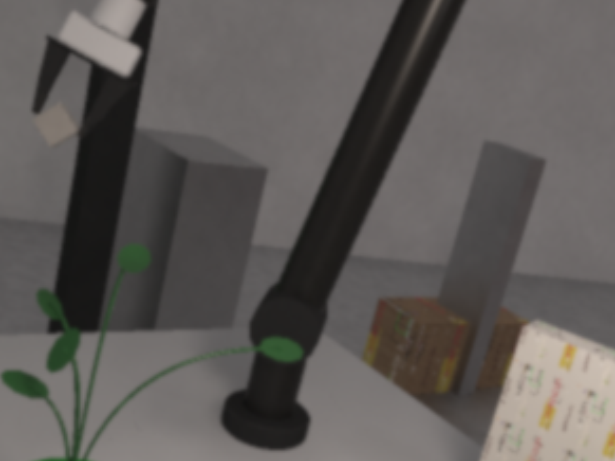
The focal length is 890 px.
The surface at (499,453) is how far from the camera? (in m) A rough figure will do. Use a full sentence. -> The depth at the surface at (499,453) is 1.1 m.
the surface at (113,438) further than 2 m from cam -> No.
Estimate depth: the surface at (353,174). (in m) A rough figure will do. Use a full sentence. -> From the lens, the surface at (353,174) is about 1.2 m away.
